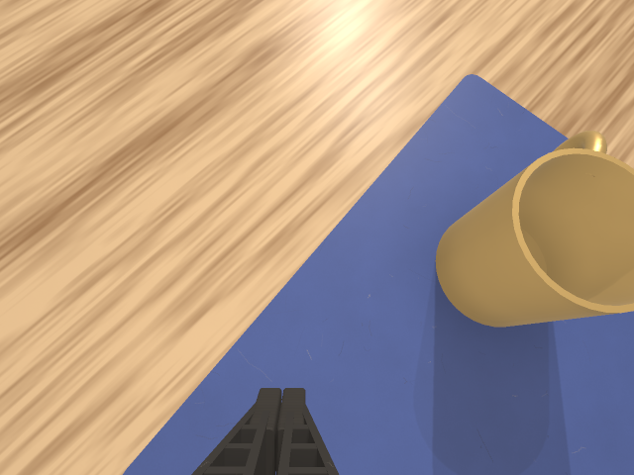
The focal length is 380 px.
### Is the spot at pixel (108, 5) nearer the camera than the spot at pixel (493, 317), or is it the reverse?
The spot at pixel (493, 317)

### What distance is the mug at (558, 233) from the camera at? No need to be exact. Say it as you would aloud.
Twenty-four centimetres

### quick q: the spot at pixel (313, 65) under 70 centimetres from the cam?
Yep

### How far is it from the spot at pixel (596, 465) over to the mug at (558, 233)? No need to be exact. Say it as you would aloud.
Fourteen centimetres

### How far from the camera would you say the spot at pixel (98, 360) is? No need to be exact. Say it as you would aloud.
Twenty-two centimetres

### What depth does the camera see the spot at pixel (596, 465) at? No need to be exact. Say it as you would aloud.
Twenty-three centimetres

### Measure the straight-line distance from the spot at pixel (98, 360) to the spot at pixel (493, 317). No need to be exact. Say it as you would aloud.
Twenty-three centimetres

### Depth estimate for the spot at pixel (451, 383), please. No need to be exact. Say it as you would aloud.
Twenty-three centimetres

